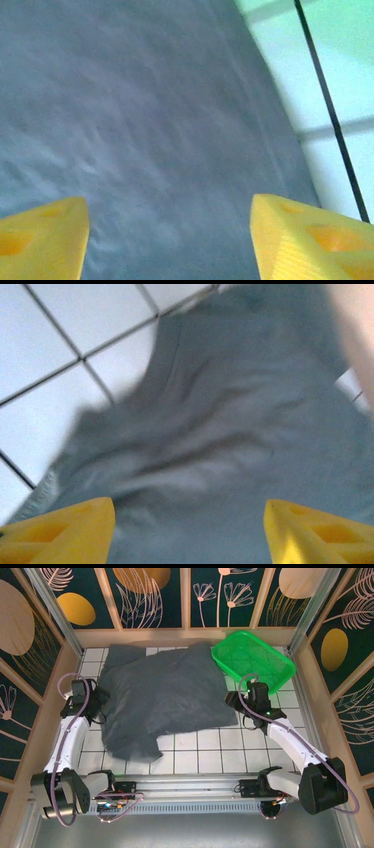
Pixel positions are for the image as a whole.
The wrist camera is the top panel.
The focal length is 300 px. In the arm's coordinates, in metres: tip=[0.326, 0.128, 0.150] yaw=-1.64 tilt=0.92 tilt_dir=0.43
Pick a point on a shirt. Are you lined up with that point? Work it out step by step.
Shirt: pixel (117, 97)
Going straight down, the gripper lands at: (276, 201)
Gap right in the picture ≈ -0.137 m
Gap up in the picture ≈ 0.098 m
Picture right, in the arm's axes = (cos(yaw), sin(yaw)) = (cos(-1.64), sin(-1.64)) = (-0.069, -0.998)
Picture up, in the arm's axes = (-sin(yaw), cos(yaw)) = (0.998, -0.069)
Move = gap right × picture right + gap up × picture up = -0.137 × (-0.069, -0.998) + 0.098 × (0.998, -0.069) = (0.107, 0.130) m
Goal = tip + move = (0.326, 0.128) + (0.107, 0.130) = (0.433, 0.258) m
Length of the move = √(0.107² + 0.130²) = 0.168 m
Lined up (within 0.02 m)? 0.168 ≥ 0.02, so no
